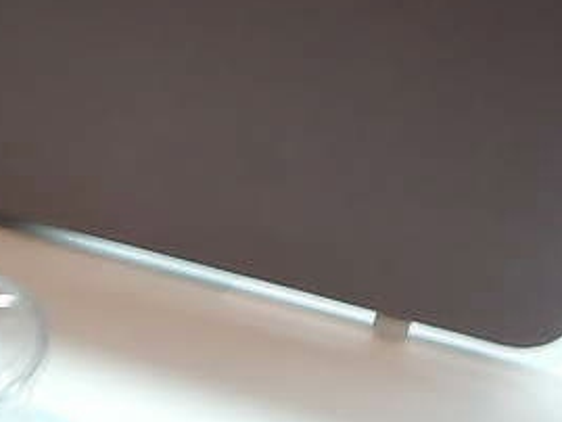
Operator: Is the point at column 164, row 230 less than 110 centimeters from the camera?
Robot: yes
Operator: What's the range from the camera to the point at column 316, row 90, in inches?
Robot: 21.8 inches
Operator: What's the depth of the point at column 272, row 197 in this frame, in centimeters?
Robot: 61.0 centimeters
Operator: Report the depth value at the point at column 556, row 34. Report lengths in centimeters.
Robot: 50.1 centimeters
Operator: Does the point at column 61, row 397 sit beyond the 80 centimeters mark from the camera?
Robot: no
